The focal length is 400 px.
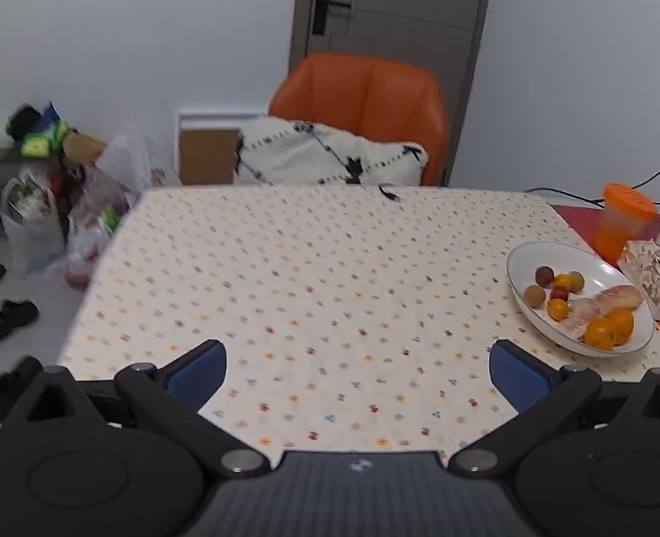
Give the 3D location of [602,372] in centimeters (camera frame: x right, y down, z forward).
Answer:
(27.4, 11.1, 33.1)

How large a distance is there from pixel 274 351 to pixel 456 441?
0.168 meters

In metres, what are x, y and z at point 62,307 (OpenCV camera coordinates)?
(-1.022, 0.159, 1.278)

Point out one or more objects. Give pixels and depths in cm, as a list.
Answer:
- floor (30, 292): 129.9 cm

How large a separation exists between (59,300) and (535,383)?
1.642 metres

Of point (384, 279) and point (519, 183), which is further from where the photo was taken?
point (519, 183)

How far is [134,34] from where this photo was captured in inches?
50.79

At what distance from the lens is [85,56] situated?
1285mm

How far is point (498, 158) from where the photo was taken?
1503 mm

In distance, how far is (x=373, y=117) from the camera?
0.973 m

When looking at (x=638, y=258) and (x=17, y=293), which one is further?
(x=17, y=293)

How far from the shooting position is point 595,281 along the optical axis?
0.432 m

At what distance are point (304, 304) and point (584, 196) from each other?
3.561ft

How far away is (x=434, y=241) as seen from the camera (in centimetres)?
50.7

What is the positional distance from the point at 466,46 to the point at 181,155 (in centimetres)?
134.6

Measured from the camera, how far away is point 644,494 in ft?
0.131

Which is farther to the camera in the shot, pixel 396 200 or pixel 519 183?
pixel 519 183

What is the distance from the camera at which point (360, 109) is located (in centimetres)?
97.6
